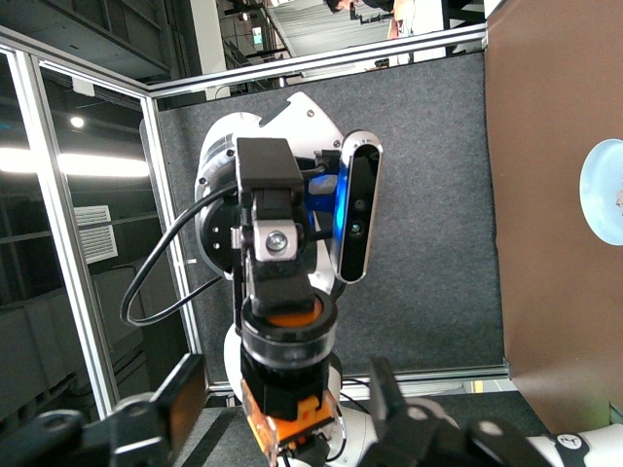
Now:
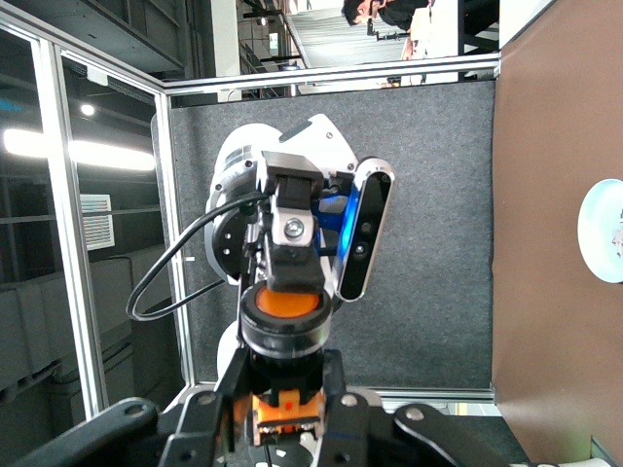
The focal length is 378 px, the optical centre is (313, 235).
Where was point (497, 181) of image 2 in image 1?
[494, 154]
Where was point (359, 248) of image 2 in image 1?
[355, 227]
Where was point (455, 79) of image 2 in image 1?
[442, 54]
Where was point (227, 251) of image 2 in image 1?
[217, 245]
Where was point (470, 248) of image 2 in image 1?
[472, 225]
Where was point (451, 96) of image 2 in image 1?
[440, 73]
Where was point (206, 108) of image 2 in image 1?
[194, 108]
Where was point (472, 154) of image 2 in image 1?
[466, 129]
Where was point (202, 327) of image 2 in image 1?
[211, 328]
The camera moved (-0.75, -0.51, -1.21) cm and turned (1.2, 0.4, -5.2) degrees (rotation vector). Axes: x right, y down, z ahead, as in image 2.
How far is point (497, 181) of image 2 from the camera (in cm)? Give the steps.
Match in image 1: (494, 154)
Lens distortion: small
Corrected for the turn = (494, 154) rotated by (-1.2, -0.4, 5.2) degrees = (496, 179)
Disparity in y = 179 − 181 = -2 px, too small to triangulate
Depth ≈ 125.7 cm
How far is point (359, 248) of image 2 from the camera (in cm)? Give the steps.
Match in image 1: (355, 227)
Lens distortion: small
Corrected for the turn = (355, 227) rotated by (-1.2, -0.4, 5.2) degrees = (353, 239)
Disparity in y = 239 − 248 = -9 px, too small to triangulate
Depth ≈ 26.7 cm
